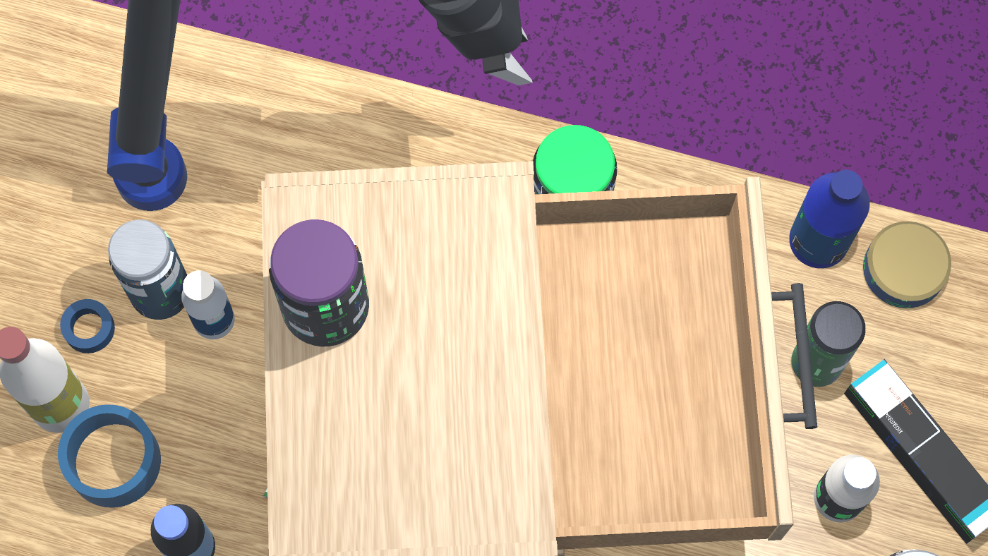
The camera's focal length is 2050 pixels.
Q: Camera distance of the spot at pixel x=584, y=550?
(A) 6.91 meters
(B) 3.74 meters
(C) 2.03 meters
A: (C) 2.03 meters
Q: Camera distance of the spot at pixel x=167, y=283?
(A) 1.03 meters
(B) 2.00 meters
(C) 0.27 meters
(D) 0.53 meters
A: (B) 2.00 meters
Q: Camera distance of the bottle at x=181, y=532?
(A) 0.89 meters
(B) 1.89 meters
A: (B) 1.89 meters
Q: Camera distance of the box at x=922, y=449?
(A) 3.34 meters
(B) 5.52 meters
(C) 2.02 meters
(D) 1.22 meters
A: (C) 2.02 meters
Q: Camera distance of the spot at pixel x=885, y=278?
(A) 2.08 meters
(B) 1.02 meters
(C) 0.50 meters
(D) 4.23 meters
A: (A) 2.08 meters
Q: Camera distance of the spot at pixel x=774, y=414?
(A) 1.78 meters
(B) 3.16 meters
A: (A) 1.78 meters
Q: So how far away from us is the spot at pixel x=224, y=449 in this picture?
(A) 2.93 meters
(B) 4.17 meters
(C) 2.06 meters
(D) 5.94 meters
A: (C) 2.06 meters
Q: What is the distance between the camera and the spot at pixel x=194, y=267?
(A) 5.05 meters
(B) 7.82 meters
(C) 3.27 meters
(D) 2.11 meters
A: (D) 2.11 meters
